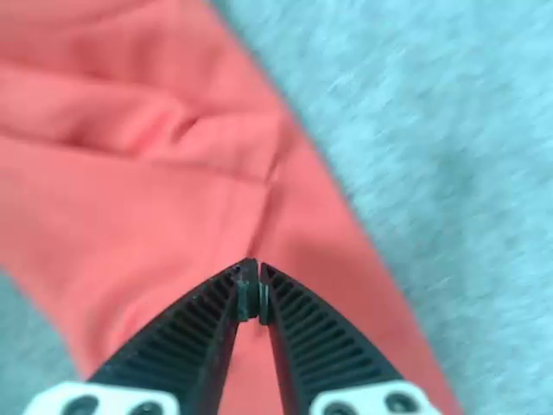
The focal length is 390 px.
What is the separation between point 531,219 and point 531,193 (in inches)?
0.49

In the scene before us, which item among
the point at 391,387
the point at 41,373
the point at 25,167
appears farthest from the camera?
the point at 41,373

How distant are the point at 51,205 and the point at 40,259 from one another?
0.89 inches

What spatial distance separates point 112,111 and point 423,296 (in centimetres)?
15.3

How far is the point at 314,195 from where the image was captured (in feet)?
0.512

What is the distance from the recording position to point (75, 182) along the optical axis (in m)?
0.142

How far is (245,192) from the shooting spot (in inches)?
5.90

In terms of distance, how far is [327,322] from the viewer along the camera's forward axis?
101mm

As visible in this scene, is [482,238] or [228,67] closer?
[228,67]

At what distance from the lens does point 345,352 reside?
0.295 feet

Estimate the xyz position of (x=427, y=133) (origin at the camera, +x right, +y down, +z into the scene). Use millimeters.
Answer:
(60, -31, 163)

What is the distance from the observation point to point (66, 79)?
0.451 ft

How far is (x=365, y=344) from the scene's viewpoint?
3.62 inches

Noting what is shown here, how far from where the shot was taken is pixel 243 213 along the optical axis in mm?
151

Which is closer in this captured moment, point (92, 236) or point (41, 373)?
point (92, 236)

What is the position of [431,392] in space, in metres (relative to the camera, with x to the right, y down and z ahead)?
(0.071, 0.089, 0.190)

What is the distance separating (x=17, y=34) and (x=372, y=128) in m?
0.134
